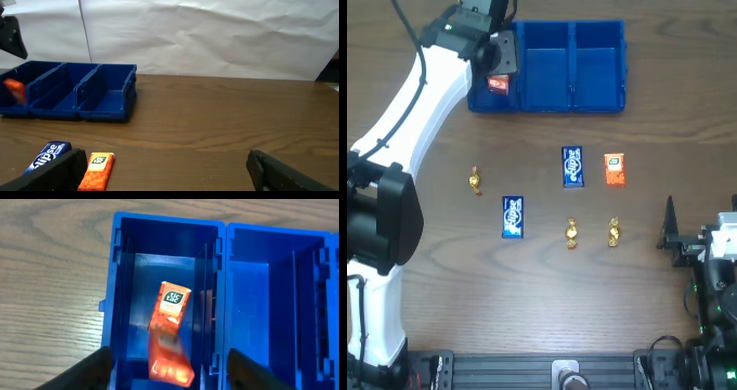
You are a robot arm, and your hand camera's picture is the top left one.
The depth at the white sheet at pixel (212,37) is 532 mm.
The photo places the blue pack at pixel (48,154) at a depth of 268 mm.
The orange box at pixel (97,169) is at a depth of 259 mm.
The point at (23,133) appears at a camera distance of 348 mm.
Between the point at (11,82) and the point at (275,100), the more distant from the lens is the point at (275,100).
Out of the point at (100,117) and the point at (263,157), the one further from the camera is the point at (100,117).
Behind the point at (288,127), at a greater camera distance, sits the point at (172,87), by 157 mm.
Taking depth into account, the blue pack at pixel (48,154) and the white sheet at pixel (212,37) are 498 mm apart.
